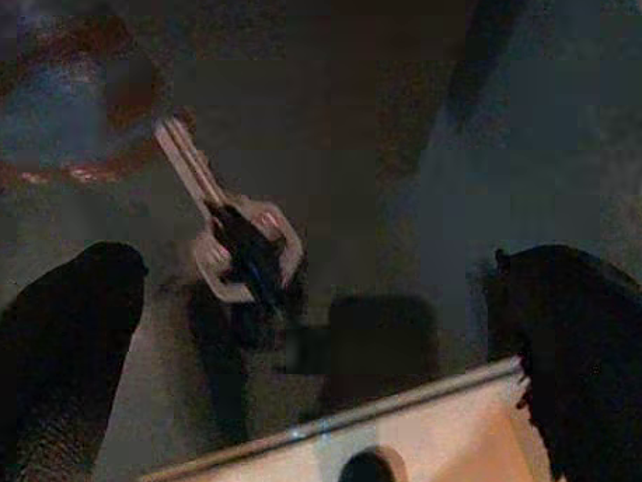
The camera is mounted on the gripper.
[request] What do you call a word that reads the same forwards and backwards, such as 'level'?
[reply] A palindrome
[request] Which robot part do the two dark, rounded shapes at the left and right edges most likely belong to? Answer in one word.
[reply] Gripper
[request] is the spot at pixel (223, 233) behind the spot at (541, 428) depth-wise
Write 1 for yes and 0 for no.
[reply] 1
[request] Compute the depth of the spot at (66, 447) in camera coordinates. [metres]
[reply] Approximately 0.070 metres.
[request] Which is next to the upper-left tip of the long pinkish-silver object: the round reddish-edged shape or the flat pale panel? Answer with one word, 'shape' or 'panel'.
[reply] Shape
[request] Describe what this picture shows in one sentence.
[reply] A dim, blurry view shows a pinkish-silver object with a dark middle and loop-like sides, a reddish-edged rounded shape at the upper left, a pale panel at the bottom, and black shapes at both sides.
